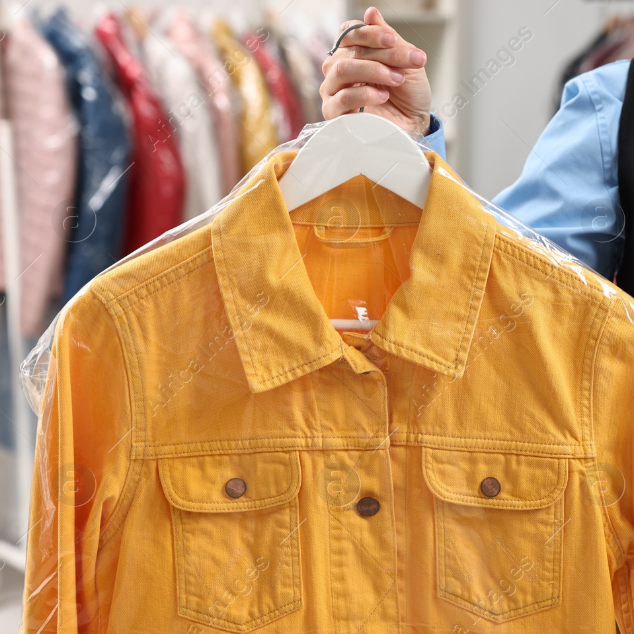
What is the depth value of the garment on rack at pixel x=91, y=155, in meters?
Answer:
2.23 m
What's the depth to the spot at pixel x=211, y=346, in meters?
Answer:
1.14 m
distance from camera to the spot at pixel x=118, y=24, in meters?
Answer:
2.37 m
